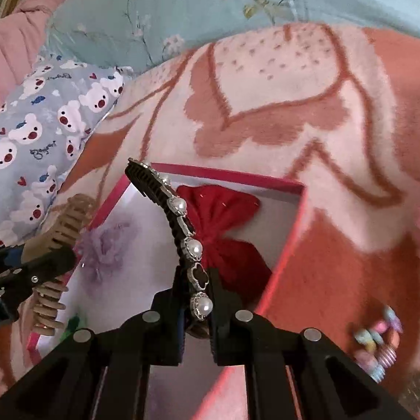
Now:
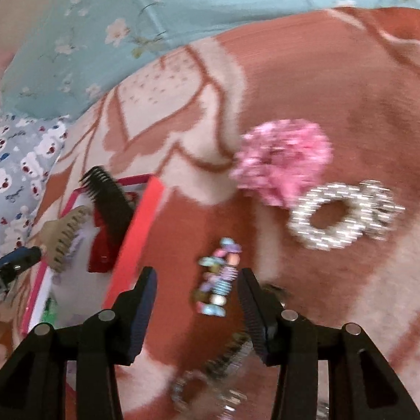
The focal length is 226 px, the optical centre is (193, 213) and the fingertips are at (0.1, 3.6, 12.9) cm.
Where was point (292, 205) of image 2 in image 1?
out of view
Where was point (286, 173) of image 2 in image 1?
out of view
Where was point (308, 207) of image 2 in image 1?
out of view
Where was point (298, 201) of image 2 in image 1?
out of view
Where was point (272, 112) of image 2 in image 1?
out of view
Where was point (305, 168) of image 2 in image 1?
out of view
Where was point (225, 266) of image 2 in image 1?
[386, 347]
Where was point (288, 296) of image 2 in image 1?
out of view
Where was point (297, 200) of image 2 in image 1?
out of view
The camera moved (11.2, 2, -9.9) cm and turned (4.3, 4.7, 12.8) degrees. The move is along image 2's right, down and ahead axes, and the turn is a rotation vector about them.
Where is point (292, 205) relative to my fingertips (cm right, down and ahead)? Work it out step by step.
Same point in image 1: out of view, so can't triangulate
Depth ~ 16.4 cm
Right of the camera ~ 7.7 cm
Down from the camera ~ -0.6 cm
From the fingertips = (right, down, depth) - fingertips = (7.7, -0.6, 16.4) - (0.1, 3.6, 12.9) = (7.6, -4.2, 3.5) cm
Would the fingertips close on that exact spot? no
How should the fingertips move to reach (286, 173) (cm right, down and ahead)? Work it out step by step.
Same point in image 1: out of view, so can't triangulate
Depth ~ 16.3 cm
Right of the camera ~ 7.3 cm
Down from the camera ~ -3.1 cm
From the fingertips = (right, down, depth) - fingertips = (7.3, -3.1, 16.3) - (0.1, 3.6, 12.9) = (7.2, -6.7, 3.4) cm
Would the fingertips close on that exact spot? no
